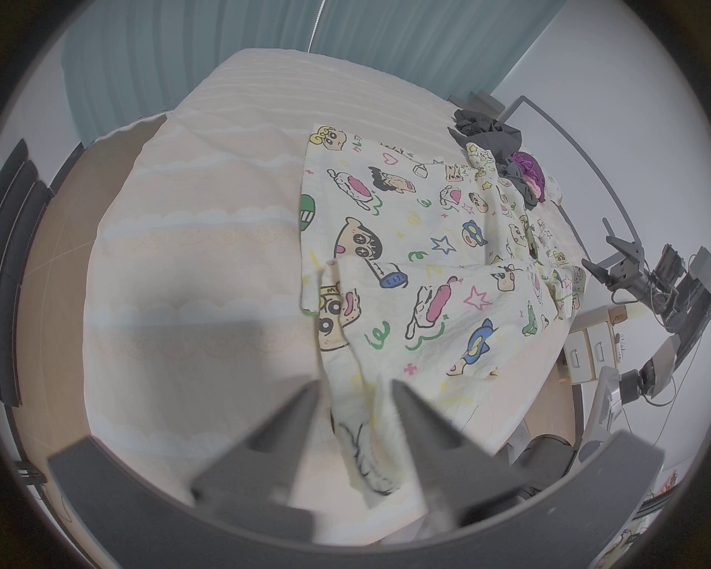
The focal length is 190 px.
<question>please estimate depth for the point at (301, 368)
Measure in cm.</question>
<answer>10.5 cm</answer>
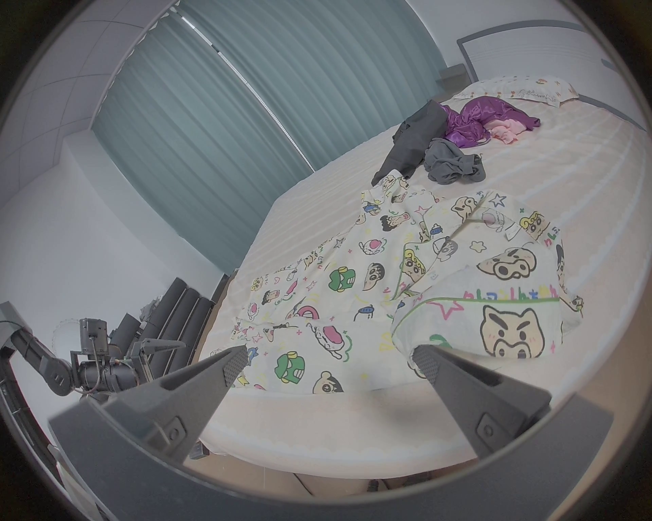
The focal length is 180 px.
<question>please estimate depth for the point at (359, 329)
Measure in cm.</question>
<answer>19.9 cm</answer>
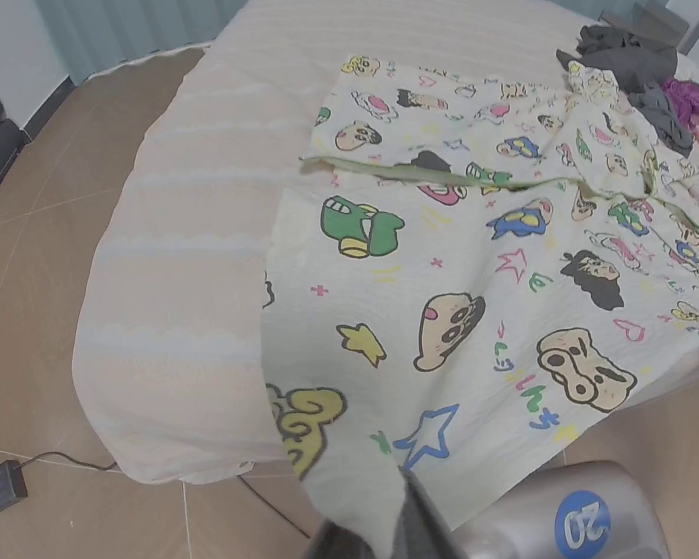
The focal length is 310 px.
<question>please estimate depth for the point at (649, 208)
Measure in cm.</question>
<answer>24.2 cm</answer>
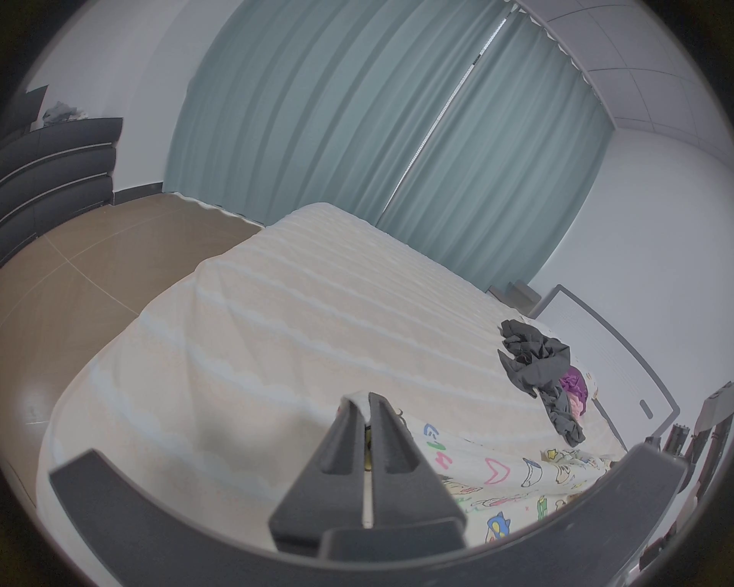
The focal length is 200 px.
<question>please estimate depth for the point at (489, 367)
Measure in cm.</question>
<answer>39.2 cm</answer>
